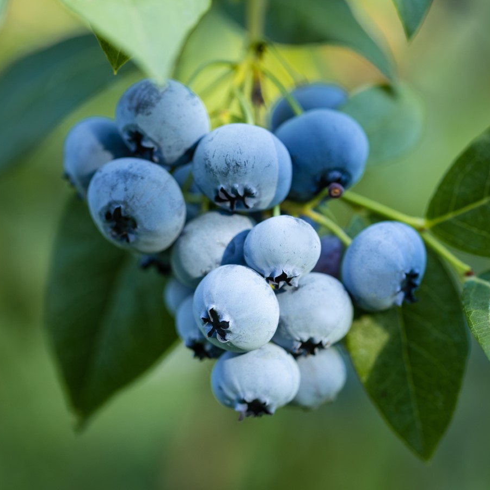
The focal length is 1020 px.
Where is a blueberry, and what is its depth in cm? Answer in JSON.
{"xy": [242, 167], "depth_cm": 15.6}
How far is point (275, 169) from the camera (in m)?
0.160
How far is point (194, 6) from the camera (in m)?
0.132
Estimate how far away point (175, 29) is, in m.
0.127
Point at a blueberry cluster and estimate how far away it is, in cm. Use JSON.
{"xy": [245, 237], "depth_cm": 16.4}
